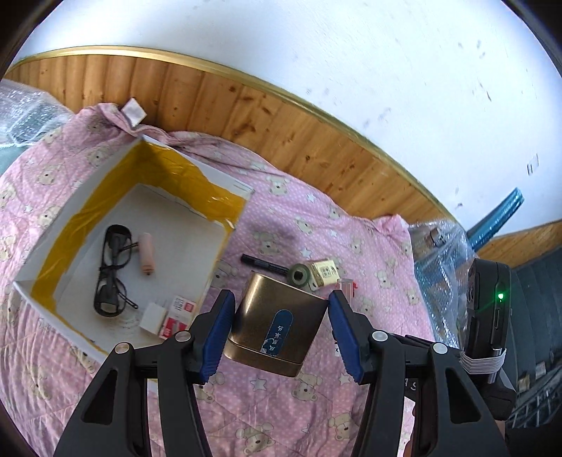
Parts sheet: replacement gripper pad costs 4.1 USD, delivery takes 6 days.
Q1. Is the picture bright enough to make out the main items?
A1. Yes, the scene is well lit and the main items are easy to make out.

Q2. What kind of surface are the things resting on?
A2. They are resting on a pink patterned fabric cover, like a bedspread.

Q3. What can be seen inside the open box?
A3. A coiled black cable, a pinkish object and some small red and white items.

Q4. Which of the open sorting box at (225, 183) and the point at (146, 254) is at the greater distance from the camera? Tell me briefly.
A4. That would be the open sorting box.

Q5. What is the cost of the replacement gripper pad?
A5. The replacement gripper pad costs 4.1 USD.

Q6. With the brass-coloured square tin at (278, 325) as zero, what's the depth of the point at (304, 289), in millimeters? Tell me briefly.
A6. Looks like 319 millimeters.

